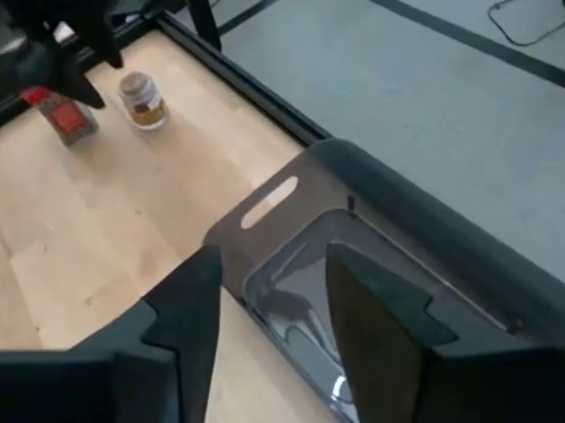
Estimate how far the dark grey bin at pixel (429,251) sits to the left or right of the gripper tips. (in cm) A rough figure will do. Count right as positive.
+14
How far ahead, along the approach direction, is the dark grey bin at pixel (429,251) from the gripper fingers (cm)? A rough figure will do.
18
